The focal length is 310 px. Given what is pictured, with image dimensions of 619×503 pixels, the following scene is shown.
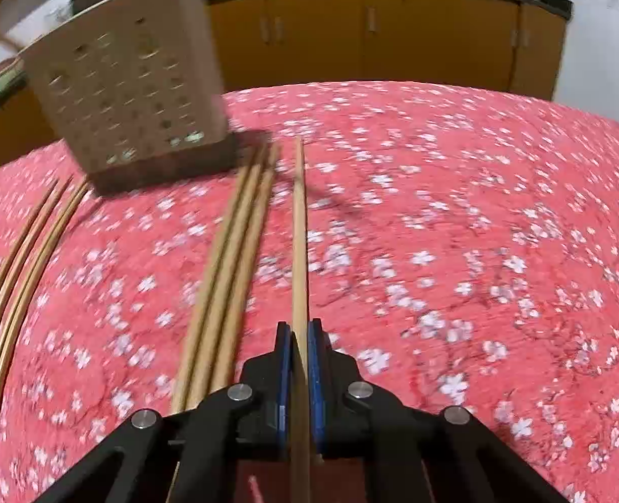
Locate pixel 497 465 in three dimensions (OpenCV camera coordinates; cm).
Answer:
(4.1, 4.6, 4.6)

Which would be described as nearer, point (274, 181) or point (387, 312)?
point (387, 312)

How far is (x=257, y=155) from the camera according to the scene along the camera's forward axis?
218 mm

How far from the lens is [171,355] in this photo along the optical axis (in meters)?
0.127

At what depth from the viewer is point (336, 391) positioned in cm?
7.8

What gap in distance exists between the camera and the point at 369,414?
6.8 cm

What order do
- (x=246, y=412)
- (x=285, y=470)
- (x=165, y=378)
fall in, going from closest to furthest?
(x=246, y=412) → (x=285, y=470) → (x=165, y=378)

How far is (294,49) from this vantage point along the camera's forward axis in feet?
3.593

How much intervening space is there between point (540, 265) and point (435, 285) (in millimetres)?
71

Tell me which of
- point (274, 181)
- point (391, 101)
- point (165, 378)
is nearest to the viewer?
point (165, 378)

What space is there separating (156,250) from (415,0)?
1.389 meters

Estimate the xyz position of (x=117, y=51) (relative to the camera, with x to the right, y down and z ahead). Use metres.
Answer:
(-0.113, -0.119, 0.130)

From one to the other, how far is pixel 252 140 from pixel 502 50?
1.559m

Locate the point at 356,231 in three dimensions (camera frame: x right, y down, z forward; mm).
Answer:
(26, -11, 167)

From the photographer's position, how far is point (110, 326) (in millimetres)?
138

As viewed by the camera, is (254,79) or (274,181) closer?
(274,181)

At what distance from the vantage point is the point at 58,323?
139mm

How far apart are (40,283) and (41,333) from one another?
46mm

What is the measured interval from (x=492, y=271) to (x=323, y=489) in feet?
0.423

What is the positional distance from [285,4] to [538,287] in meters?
1.289

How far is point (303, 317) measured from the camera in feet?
0.432

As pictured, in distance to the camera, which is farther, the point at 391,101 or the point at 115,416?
the point at 391,101

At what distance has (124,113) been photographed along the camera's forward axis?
16.6cm
